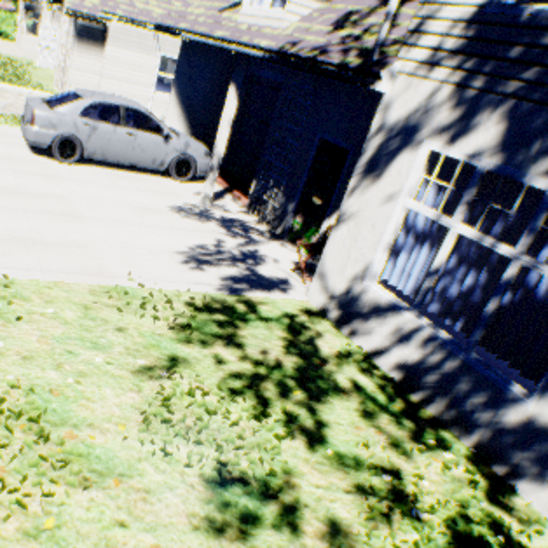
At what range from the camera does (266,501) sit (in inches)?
185

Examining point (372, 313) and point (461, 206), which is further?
point (372, 313)

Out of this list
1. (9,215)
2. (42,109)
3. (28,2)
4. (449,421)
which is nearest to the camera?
(449,421)

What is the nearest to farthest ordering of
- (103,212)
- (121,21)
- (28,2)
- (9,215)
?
(9,215), (103,212), (121,21), (28,2)

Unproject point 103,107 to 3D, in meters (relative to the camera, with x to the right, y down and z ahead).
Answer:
(-4.12, -3.93, 13.19)

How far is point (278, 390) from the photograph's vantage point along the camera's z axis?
652 cm

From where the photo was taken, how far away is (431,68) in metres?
7.88

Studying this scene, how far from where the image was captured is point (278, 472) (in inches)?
202

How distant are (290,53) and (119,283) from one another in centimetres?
516

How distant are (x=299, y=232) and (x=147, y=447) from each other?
793 cm

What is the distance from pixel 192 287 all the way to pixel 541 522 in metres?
5.18

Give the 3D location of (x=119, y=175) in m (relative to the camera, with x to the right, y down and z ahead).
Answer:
(-3.86, -2.40, 13.54)

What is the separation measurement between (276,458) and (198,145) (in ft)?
35.6

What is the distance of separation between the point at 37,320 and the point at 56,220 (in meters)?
3.66

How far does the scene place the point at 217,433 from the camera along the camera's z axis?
5.35 m

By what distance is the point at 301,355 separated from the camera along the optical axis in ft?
24.8

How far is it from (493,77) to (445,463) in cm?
431

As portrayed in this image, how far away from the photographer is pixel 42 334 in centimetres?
594

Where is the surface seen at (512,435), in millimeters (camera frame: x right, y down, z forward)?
(2423, 1735, 6331)

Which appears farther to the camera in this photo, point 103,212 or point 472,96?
point 103,212

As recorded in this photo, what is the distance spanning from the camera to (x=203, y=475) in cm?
473

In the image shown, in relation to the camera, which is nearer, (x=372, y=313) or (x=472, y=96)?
(x=472, y=96)

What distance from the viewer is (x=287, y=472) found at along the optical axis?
5.13m
